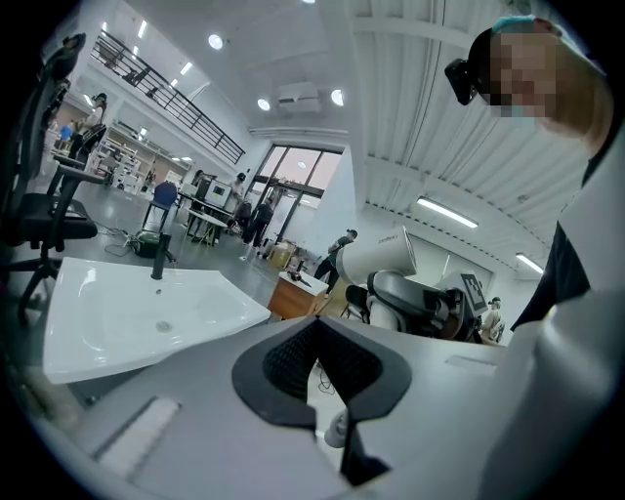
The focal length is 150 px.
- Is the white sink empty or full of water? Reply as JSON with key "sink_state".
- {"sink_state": "empty"}
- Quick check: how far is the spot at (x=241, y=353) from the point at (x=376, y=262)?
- approx 0.17 m
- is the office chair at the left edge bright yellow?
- No, it's black
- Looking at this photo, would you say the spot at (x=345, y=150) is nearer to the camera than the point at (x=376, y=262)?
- no
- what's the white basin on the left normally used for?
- Washing hands or other things
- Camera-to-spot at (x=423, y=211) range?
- That's 2.79 m.
